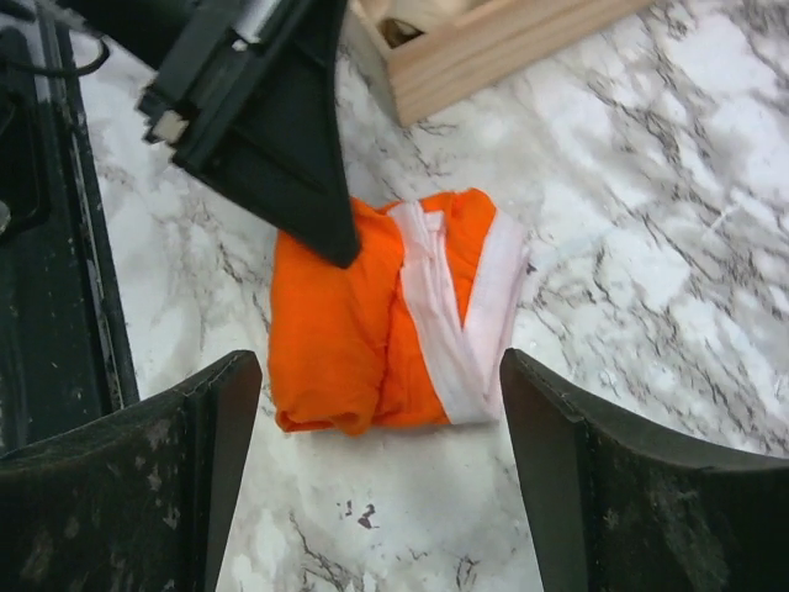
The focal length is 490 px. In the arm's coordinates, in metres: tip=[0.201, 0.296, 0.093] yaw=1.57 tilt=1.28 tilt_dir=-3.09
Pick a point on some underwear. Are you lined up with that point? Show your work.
Underwear: pixel (392, 339)
Going straight down, the gripper lands at: (412, 402)
Offset right in the picture ≈ -0.007 m
Offset up in the picture ≈ 0.026 m
Picture right, in the arm's axes = (cos(yaw), sin(yaw)) = (cos(1.57), sin(1.57)) = (0.001, 1.000)
Picture up, in the arm's axes = (-sin(yaw), cos(yaw)) = (-1.000, 0.001)
Move = offset right × picture right + offset up × picture up = -0.007 × (0.001, 1.000) + 0.026 × (-1.000, 0.001) = (-0.026, -0.007) m
New position = tip + move = (0.201, 0.296) + (-0.026, -0.007) = (0.175, 0.289) m
Distance to move = √((-0.026)² + (-0.007)²) = 0.027 m
Lined up (within 0.02 m)? 0.027 ≥ 0.02, so no
